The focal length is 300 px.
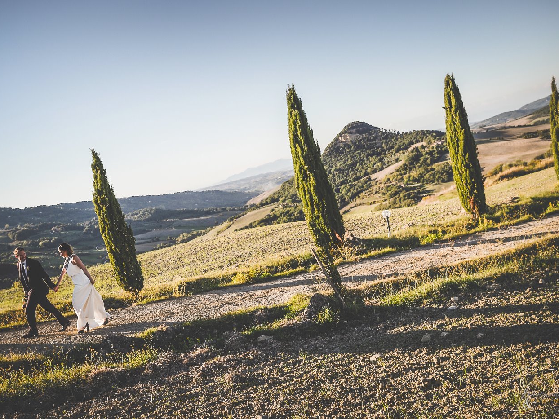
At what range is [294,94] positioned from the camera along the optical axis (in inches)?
601

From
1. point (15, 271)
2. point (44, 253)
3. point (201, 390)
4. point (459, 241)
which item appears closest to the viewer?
point (201, 390)

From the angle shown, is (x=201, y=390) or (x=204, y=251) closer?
(x=201, y=390)

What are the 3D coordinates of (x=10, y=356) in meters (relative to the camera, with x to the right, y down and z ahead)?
(-6.27, 3.42, 7.08)

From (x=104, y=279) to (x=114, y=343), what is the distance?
26.3 m

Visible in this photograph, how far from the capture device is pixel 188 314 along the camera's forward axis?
8.90 metres

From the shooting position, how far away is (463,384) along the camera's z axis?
394cm

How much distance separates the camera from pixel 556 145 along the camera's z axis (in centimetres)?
1733

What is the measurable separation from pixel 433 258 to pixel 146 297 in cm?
1091

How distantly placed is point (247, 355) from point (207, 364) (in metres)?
0.74

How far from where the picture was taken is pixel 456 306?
638 centimetres

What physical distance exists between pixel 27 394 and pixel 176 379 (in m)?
2.63

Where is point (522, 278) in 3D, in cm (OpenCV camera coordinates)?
(578, 164, 716)

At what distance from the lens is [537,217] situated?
14.2m

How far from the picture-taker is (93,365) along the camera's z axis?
6037 millimetres

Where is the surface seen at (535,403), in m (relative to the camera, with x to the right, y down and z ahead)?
(2.86, 2.16, 3.36)

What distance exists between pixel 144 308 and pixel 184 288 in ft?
6.57

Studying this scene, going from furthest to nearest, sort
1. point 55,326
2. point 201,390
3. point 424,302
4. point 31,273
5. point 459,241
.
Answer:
point 459,241 → point 55,326 → point 31,273 → point 424,302 → point 201,390

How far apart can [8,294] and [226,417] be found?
34353 millimetres

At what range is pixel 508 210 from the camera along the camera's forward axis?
15.5 meters

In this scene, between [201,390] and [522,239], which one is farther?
[522,239]

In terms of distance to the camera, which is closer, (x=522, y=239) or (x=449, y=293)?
(x=449, y=293)

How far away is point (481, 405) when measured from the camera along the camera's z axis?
139 inches
